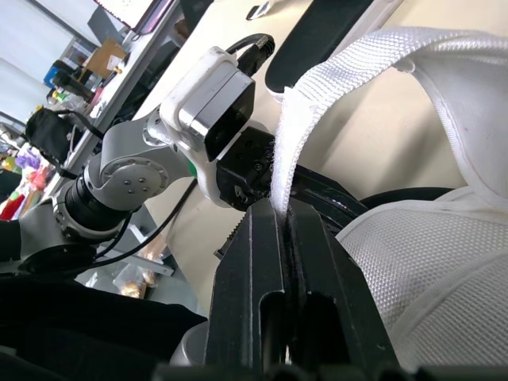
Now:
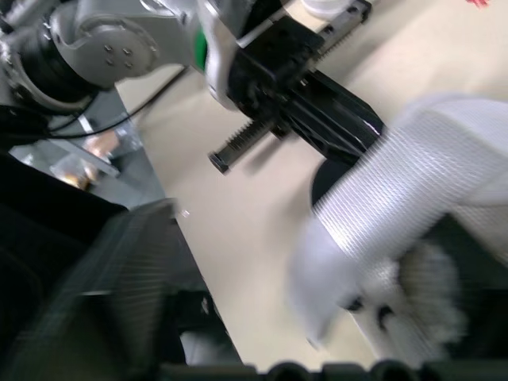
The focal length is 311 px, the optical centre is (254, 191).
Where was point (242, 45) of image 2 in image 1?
[220, 158]
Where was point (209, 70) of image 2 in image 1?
[201, 183]
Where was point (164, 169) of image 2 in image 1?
[192, 269]
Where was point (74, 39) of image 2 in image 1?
[101, 182]
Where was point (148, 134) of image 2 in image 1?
[175, 240]
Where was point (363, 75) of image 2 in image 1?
[339, 145]
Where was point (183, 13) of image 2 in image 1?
[173, 143]
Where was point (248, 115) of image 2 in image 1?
[241, 210]
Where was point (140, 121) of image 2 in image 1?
[170, 230]
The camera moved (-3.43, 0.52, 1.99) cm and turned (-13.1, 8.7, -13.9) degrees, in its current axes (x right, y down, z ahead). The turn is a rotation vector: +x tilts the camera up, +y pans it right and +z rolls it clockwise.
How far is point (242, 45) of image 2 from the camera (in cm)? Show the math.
Match in image 1: (220, 158)
Lens distortion: small
Corrected for the turn = (220, 158) rotated by (13.1, -8.7, 13.9) degrees = (187, 67)
Parallax in x = 187 − 242 = -55 px
Pixels from centre = 187 − 254 = -67 px
Depth = (focal length × move right − pixels from centre × move ahead) ÷ parallax = (311 × (-3.43) − (-67) × 1.99) ÷ (-55) = (-1066.73 − (-133.33)) ÷ (-55) = -933.4 ÷ (-55) = 17.0 cm
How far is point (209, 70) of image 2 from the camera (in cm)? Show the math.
Match in image 1: (201, 183)
Lens distortion: small
Corrected for the turn = (201, 183) rotated by (13.1, -8.7, 13.9) degrees = (161, 89)
Parallax in x = 161 − 209 = -48 px
Pixels from centre = 161 − 254 = -93 px
Depth = (focal length × move right − pixels from centre × move ahead) ÷ parallax = (311 × (-3.43) − (-93) × 1.99) ÷ (-48) = (-1066.73 − (-185.07)) ÷ (-48) = -881.66 ÷ (-48) = 18.4 cm
